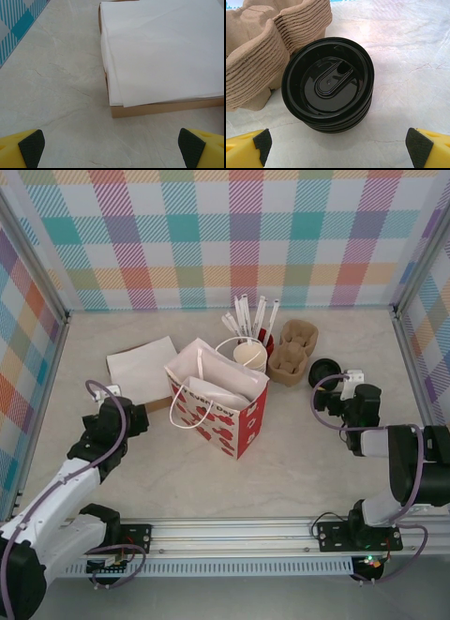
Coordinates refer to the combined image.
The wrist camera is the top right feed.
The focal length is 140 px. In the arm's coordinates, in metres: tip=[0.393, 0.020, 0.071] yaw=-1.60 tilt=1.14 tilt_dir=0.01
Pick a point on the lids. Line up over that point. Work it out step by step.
Lids: pixel (328, 84)
Spot straight below the gripper: (342, 155)
Error right in the image ≈ -0.012 m
Error up in the image ≈ 0.060 m
Image right, in the arm's axes = (cos(yaw), sin(yaw)) = (cos(-1.60), sin(-1.60)) = (-0.029, -1.000)
Image up, in the arm's axes = (-sin(yaw), cos(yaw)) = (1.000, -0.029)
Move = error right * image right + error up * image up = -0.012 * (-0.029, -1.000) + 0.060 * (1.000, -0.029) = (0.060, 0.010) m
New position = tip + move = (0.393, 0.020) + (0.060, 0.010) = (0.453, 0.030) m
Length of the move = sqrt(0.060^2 + 0.010^2) = 0.061 m
Lined up before the move (within 0.02 m)? 0.061 >= 0.02, so no
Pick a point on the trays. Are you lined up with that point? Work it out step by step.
Trays: pixel (257, 52)
Spot straight below the gripper: (342, 155)
Error right in the image ≈ -0.073 m
Error up in the image ≈ 0.071 m
Image right, in the arm's axes = (cos(yaw), sin(yaw)) = (cos(-1.60), sin(-1.60)) = (-0.029, -1.000)
Image up, in the arm's axes = (-sin(yaw), cos(yaw)) = (1.000, -0.029)
Move = error right * image right + error up * image up = -0.073 * (-0.029, -1.000) + 0.071 * (1.000, -0.029) = (0.073, 0.071) m
New position = tip + move = (0.393, 0.020) + (0.073, 0.071) = (0.466, 0.091) m
Length of the move = sqrt(0.073^2 + 0.071^2) = 0.102 m
Lined up (within 0.02 m)? 0.102 >= 0.02, so no
